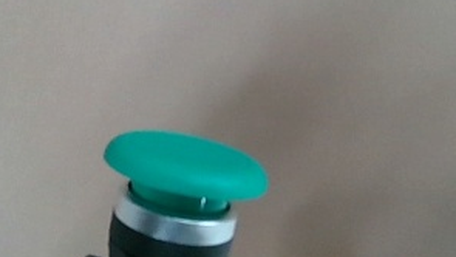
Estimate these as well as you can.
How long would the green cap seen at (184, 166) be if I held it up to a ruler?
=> 3.9cm
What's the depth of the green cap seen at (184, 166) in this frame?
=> 13.6cm
